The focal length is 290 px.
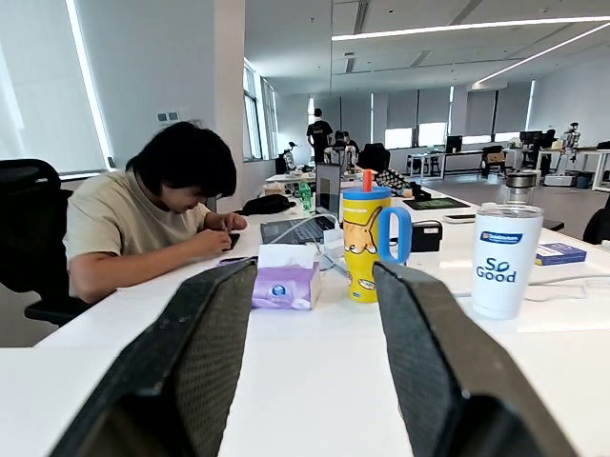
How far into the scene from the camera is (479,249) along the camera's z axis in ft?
1.446

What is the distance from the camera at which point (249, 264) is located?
0.091m

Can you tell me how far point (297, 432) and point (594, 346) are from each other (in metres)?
0.401

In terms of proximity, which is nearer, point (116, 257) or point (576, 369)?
point (576, 369)

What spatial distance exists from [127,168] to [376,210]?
2.501 feet

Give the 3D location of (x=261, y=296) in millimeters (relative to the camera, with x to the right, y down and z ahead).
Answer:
(-89, 86, 516)

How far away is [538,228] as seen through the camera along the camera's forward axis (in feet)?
1.314

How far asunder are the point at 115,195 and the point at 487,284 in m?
0.856

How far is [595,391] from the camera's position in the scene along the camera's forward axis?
30.9 cm

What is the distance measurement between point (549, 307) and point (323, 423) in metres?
0.422

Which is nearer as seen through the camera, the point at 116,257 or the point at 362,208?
the point at 362,208

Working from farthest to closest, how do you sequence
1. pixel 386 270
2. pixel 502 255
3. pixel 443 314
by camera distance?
1. pixel 502 255
2. pixel 386 270
3. pixel 443 314

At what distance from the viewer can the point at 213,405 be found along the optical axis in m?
0.067

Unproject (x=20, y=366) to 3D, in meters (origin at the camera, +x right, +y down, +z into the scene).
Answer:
(-0.425, 0.172, 0.416)

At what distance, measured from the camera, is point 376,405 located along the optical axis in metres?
0.317

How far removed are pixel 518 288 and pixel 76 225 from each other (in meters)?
0.904

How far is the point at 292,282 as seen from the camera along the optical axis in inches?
19.71

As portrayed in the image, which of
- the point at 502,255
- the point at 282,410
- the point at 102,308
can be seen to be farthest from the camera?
the point at 102,308

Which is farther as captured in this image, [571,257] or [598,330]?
[571,257]

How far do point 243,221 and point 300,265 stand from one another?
1.757ft

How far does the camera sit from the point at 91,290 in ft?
2.060

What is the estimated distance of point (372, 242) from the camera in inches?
19.00

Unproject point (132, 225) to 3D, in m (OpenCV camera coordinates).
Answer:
(-0.480, -0.064, 0.780)
